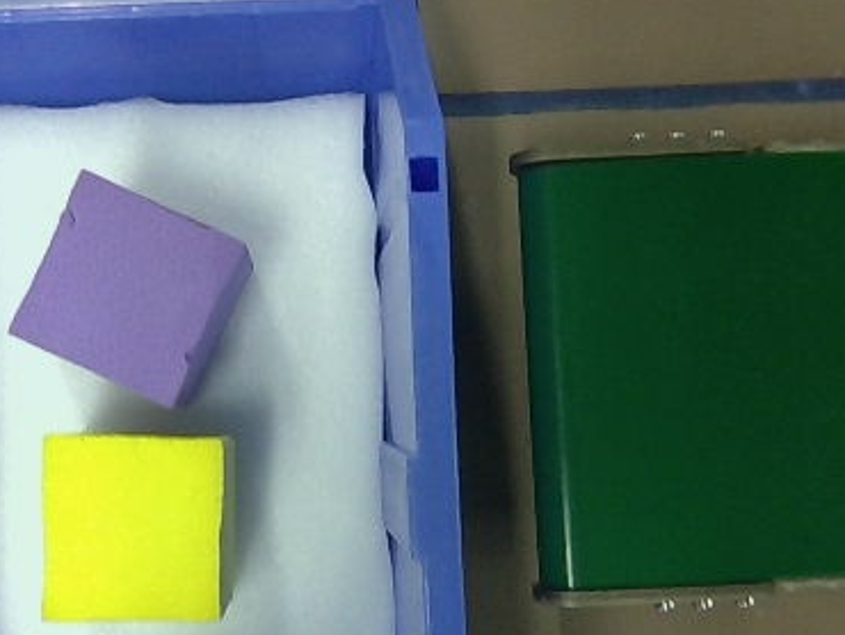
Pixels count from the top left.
Prompt: Would the yellow block @ (135, 531) mostly fit inside a crop of the image's left half?
Response: yes

Prompt: Suppose the image is cut down the middle and the two halves trade places. Would the yellow block @ (135, 531) then sit in the right-hand half?
Response: yes

